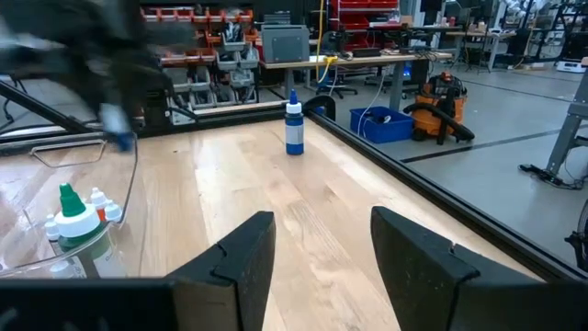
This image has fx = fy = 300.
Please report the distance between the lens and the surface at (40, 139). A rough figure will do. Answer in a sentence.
The camera is 0.6 m from the surface at (40, 139).

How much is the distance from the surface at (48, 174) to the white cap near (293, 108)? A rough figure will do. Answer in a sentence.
That's roughly 0.5 m.

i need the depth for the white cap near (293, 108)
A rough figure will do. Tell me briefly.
Roughly 0.5 m.

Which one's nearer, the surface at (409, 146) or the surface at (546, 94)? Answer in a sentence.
The surface at (409, 146) is closer to the camera.

